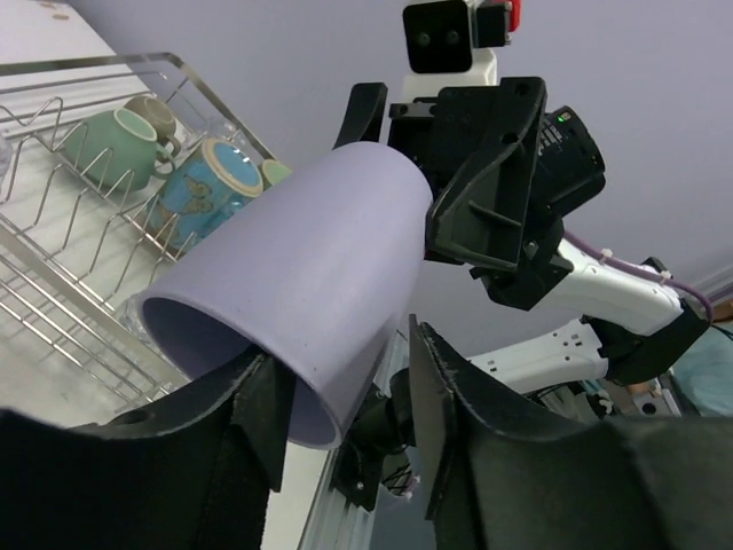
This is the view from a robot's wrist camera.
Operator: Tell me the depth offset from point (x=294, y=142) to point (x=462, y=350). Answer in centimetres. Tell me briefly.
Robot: The gap is 13.2 centimetres.
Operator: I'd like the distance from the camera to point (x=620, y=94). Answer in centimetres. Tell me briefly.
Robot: It's roughly 67.7 centimetres from the lens.
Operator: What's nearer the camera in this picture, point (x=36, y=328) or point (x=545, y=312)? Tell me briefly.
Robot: Pretty sure it's point (x=36, y=328).
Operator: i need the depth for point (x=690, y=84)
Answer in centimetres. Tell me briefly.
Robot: 65.8 centimetres from the camera.
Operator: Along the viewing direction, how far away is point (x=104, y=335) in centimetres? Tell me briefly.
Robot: It's about 42.4 centimetres away.
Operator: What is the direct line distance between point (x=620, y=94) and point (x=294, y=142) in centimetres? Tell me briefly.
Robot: Around 52.6 centimetres, point to point.
